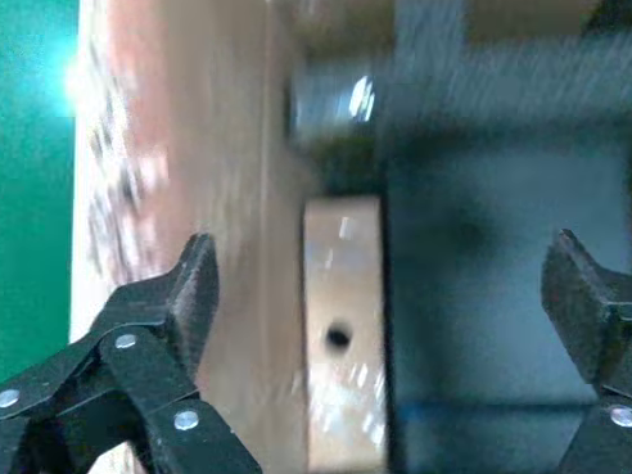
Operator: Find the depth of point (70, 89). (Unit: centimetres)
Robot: 39.4 centimetres
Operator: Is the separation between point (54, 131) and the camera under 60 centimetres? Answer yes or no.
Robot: yes
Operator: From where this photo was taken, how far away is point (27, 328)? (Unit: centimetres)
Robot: 40.2 centimetres
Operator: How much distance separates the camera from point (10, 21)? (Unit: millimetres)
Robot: 403 millimetres
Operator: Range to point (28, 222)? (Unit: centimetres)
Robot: 40.1 centimetres
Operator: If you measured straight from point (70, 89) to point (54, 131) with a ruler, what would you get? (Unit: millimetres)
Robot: 31 millimetres
